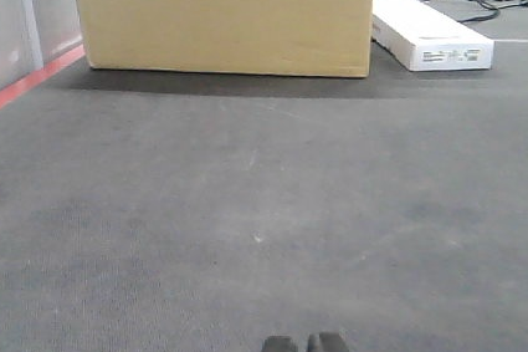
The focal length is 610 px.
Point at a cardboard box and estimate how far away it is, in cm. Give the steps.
Location: (226, 15)
Opposite edges: (80, 14), (370, 14)
Apparent size = 370 - 80 = 290 px
Actual size ≈ 45.1 cm
Distance = focal length · actual size / apparent size = 610 · 45.1 / 290 = 94.9 cm
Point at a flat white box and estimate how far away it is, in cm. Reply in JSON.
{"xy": [431, 39], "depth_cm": 105.0}
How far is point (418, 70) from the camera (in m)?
1.03
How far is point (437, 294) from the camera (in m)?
0.43
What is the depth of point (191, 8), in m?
0.95
